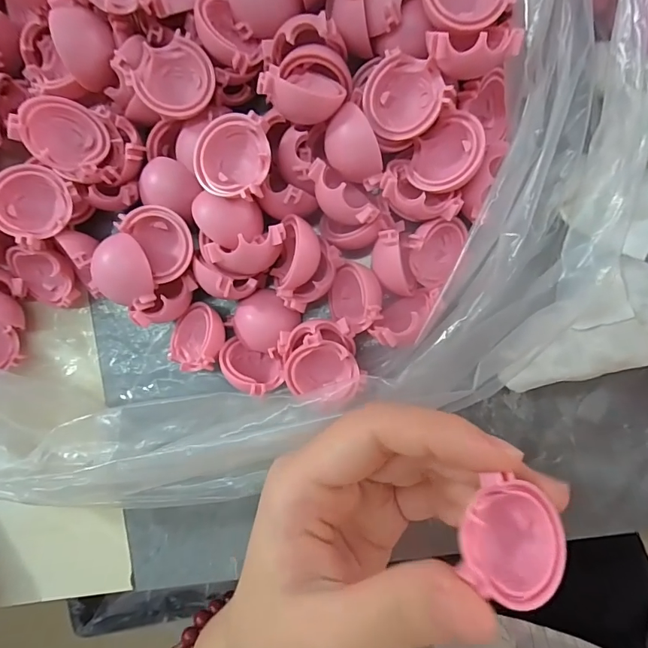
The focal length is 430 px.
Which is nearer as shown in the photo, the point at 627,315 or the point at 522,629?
the point at 627,315

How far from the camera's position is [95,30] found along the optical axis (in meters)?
0.166

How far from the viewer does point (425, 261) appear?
7.19 inches

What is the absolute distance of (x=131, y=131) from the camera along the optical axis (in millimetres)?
178

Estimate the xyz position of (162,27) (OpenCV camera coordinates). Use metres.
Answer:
(-0.065, -0.119, 0.174)

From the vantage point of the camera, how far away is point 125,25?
17.1 cm

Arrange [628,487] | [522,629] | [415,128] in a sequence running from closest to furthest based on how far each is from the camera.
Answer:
[415,128], [628,487], [522,629]

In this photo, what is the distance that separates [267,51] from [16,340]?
16.8 centimetres

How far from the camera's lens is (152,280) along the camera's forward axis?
0.172 m

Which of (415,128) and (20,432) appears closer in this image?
(415,128)

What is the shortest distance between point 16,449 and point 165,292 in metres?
0.091

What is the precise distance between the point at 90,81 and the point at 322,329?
0.135m

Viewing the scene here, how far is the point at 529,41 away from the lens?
0.145 m

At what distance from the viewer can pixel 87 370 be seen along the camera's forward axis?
8.00 inches

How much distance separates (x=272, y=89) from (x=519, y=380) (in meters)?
0.147

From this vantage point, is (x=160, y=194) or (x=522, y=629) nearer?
(x=160, y=194)

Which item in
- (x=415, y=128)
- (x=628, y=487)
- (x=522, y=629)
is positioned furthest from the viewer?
(x=522, y=629)

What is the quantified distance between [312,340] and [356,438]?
0.049 metres

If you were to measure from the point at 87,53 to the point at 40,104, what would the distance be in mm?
27

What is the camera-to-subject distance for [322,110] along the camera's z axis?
0.159 meters

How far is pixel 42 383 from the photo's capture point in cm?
19.7

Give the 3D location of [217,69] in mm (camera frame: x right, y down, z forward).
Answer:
(-41, -99, 169)

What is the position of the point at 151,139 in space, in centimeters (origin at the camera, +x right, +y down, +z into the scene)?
(-7.1, -7.6, 17.8)
